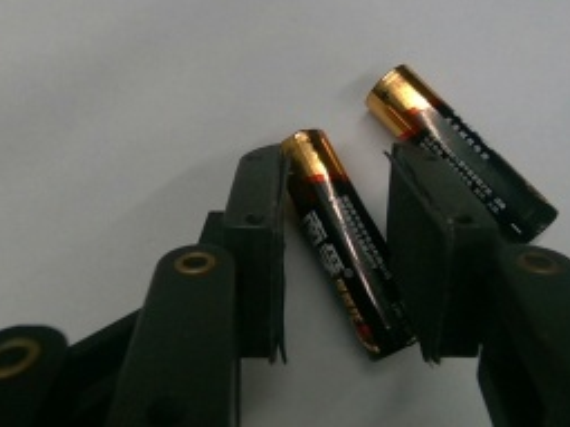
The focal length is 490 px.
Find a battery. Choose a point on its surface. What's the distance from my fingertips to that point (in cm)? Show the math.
Where the fingertips would meet: at (330, 191), depth ~ 11.4 cm
Battery: at (412, 110), depth ~ 11.7 cm
Forward = object depth - fingertip depth = 11.7 - 11.4 = 0.3 cm
Right of the fingertips ~ 2.0 cm
Down from the fingertips ~ -1.9 cm
Distance = sqrt(forward**2 + right**2 + down**2) = sqrt(0.3**2 + 2.0**2 + (-1.9)**2) = 2.8 cm
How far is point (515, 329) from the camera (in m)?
0.06
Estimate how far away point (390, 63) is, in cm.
13.2
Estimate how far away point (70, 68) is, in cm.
12.7
